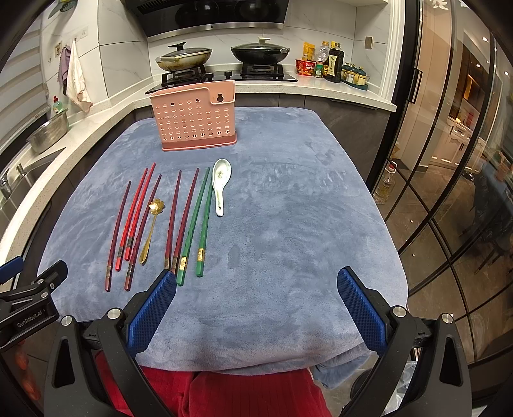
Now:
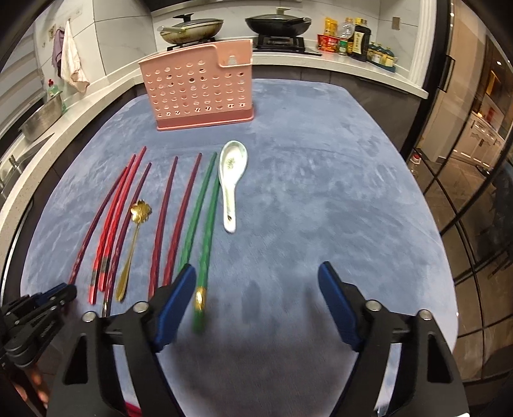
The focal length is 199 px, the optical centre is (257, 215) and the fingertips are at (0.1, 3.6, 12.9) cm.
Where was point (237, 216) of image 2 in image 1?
[224, 207]
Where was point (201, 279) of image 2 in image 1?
[201, 244]
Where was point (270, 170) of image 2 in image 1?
[247, 178]
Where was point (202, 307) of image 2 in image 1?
[202, 260]
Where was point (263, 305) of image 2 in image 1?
[241, 257]
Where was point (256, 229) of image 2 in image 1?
[237, 214]
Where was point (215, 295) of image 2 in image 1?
[210, 253]
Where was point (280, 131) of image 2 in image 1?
[255, 151]
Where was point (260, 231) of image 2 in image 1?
[239, 215]
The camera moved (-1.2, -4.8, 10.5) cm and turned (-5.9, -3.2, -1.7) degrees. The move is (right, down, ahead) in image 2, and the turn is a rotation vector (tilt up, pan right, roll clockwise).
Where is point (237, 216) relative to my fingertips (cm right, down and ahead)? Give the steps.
In image 1: (224, 207)
Lens distortion: small
With the camera's turn undone = (224, 207) rotated by (5.9, 3.2, 1.7) degrees = (236, 186)
Disparity in y = 186 - 216 = -30 px
Pixels from centre = 186 - 215 = -29 px
Depth = (focal length * move down - pixels from centre * move ahead) / disparity = (199 * (-4.8) - (-29) * 10.5) / (-30) = (-955.2 - (-304.5)) / (-30) = -650.7 / (-30) = 21.7 cm
Right of the camera = (x - centre x) * depth / focal length = (237 - 257) * 21.7 / 199 = -2.2 cm
Down from the camera = (y - centre y) * depth / focal length = (216 - 215) * 21.7 / 199 = 0.1 cm
Offset = (right, down, depth) - fingertips = (-2.2, 0.1, 21.7) - (0.1, 3.6, 12.9) = (-2.3, -3.5, 8.8) cm
Would the fingertips close on that exact spot? no
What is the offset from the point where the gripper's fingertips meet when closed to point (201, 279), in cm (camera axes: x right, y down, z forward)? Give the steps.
In image 1: (201, 244)
Lens distortion: too large to triangulate
Estimated depth ~ 16.6 cm
Right of the camera ~ -5.0 cm
Down from the camera ~ 5.7 cm
Offset = (right, down, depth) - fingertips = (-5.0, 5.7, 16.6) - (0.1, 3.6, 12.9) = (-5.1, 2.1, 3.7) cm
Would the fingertips close on that exact spot? no
